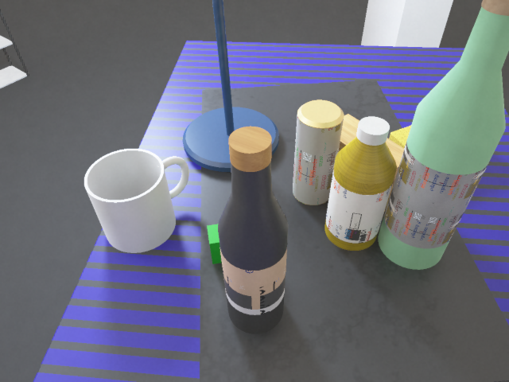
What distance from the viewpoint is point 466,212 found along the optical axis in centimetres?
55.0

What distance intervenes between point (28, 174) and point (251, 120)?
127.2cm

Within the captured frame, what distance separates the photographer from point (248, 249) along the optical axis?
0.337 meters

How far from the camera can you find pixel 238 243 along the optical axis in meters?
0.338

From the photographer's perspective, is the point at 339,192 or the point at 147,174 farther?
the point at 147,174

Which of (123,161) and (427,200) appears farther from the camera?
(123,161)

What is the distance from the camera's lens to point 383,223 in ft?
1.621

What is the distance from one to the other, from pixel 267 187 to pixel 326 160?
20.5cm

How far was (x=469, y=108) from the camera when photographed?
347mm

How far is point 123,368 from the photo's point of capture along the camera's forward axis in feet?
1.364

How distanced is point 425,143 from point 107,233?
36.2cm

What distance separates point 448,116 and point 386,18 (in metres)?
1.361

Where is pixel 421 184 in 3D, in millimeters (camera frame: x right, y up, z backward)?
(160, 6, -406)

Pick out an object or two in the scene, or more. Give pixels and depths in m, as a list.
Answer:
- can (316, 150): 0.491 m
- mug (140, 212): 0.469 m

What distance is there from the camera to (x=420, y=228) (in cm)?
44.1

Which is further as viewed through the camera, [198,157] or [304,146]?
[198,157]

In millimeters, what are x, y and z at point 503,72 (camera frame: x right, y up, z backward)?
(1210, 579, -2062)

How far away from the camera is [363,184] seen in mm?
431
